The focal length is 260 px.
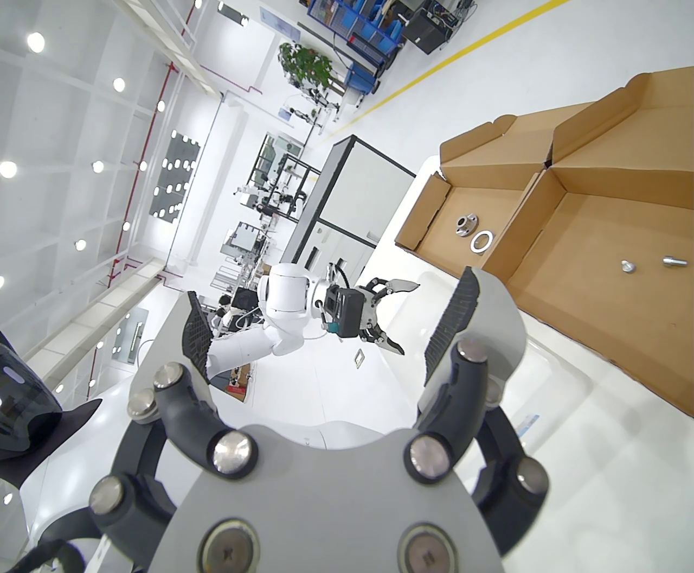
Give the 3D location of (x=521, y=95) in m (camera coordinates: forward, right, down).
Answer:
(1.554, 1.236, -1.183)

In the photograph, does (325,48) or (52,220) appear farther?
(325,48)

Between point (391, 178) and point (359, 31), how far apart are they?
5.380 m

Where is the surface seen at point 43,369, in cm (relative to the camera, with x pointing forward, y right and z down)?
(362.5, -425.5, 134.5)

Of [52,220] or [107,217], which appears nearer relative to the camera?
[52,220]

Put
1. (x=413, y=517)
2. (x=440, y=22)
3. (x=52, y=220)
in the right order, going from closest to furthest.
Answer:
1. (x=413, y=517)
2. (x=440, y=22)
3. (x=52, y=220)

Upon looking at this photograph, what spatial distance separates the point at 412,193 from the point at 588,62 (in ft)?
4.568

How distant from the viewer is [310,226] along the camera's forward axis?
1094mm

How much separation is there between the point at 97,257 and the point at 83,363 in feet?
6.312

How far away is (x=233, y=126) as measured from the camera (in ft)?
17.668

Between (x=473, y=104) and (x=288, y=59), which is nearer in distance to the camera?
(x=473, y=104)

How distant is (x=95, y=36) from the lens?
286.0 cm

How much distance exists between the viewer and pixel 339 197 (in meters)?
1.105

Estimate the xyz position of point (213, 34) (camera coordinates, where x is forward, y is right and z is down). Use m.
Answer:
(4.750, -2.265, -4.710)

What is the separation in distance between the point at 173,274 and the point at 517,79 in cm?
659.5

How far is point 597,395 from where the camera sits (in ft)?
0.929

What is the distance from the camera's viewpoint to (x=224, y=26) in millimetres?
4710

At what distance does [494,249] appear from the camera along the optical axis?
0.426 meters

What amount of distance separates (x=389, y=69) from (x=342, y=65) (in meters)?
0.918

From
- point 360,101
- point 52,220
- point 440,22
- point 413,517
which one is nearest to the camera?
point 413,517

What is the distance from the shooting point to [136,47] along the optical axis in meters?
3.580

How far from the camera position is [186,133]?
5.307 m

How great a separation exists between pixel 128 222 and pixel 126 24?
3358 mm
